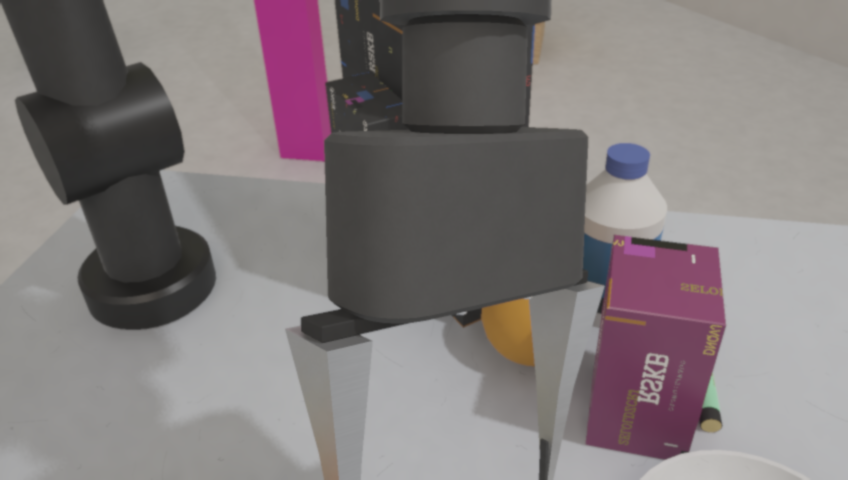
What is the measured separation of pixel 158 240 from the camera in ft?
1.89

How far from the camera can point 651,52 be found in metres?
3.25

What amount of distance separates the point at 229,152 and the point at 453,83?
250.1 centimetres

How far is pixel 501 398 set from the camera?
52.1cm

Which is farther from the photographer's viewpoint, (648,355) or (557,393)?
(648,355)

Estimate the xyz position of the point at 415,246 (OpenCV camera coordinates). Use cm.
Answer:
(-0.3, 0.2, 24.0)

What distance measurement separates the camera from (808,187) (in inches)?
91.74

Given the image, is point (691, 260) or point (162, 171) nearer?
point (691, 260)

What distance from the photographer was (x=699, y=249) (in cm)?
45.3

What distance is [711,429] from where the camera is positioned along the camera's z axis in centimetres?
48.8

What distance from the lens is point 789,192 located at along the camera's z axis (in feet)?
7.58

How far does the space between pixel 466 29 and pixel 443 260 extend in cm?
7.9

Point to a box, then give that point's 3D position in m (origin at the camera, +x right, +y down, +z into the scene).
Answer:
(655,346), at (0.134, 0.062, 0.420)

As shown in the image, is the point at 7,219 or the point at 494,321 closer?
the point at 494,321

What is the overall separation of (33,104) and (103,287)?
15.8cm

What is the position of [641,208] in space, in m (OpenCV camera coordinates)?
(0.155, -0.022, 0.517)

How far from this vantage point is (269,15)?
226.8 centimetres
